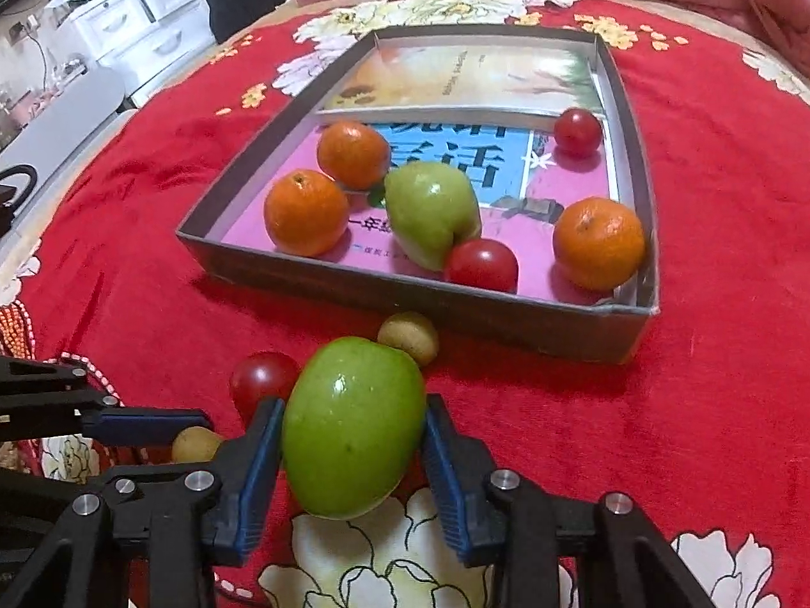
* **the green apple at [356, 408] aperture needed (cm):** 4
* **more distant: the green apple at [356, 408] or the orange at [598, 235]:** orange
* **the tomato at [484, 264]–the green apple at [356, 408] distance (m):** 0.07
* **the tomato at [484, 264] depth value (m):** 0.14
